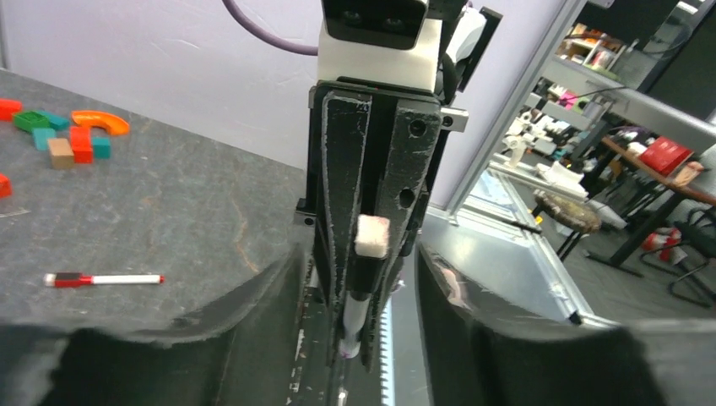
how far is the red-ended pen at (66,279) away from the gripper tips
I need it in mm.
413 millimetres
